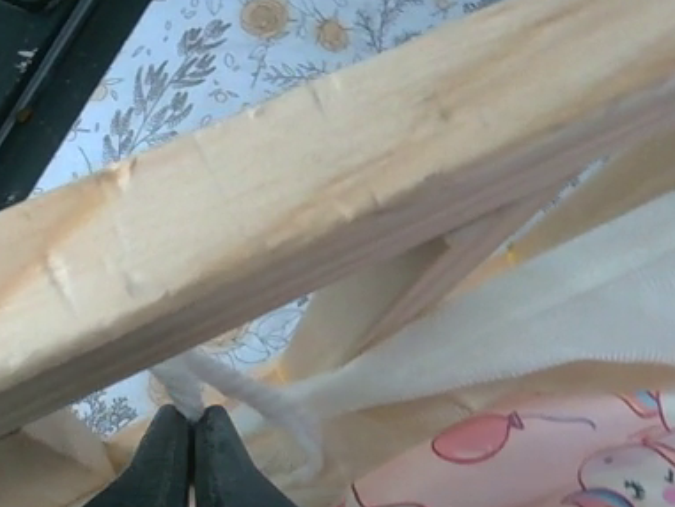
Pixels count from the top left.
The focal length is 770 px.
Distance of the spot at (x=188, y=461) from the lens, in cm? Approx. 11.3 centimeters.
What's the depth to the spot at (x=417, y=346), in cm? Approx. 17.0 centimeters.
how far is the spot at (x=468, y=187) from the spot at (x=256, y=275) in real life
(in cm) Approx. 2.6 centimeters.
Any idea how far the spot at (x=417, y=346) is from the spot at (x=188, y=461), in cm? Approx. 7.0 centimeters.
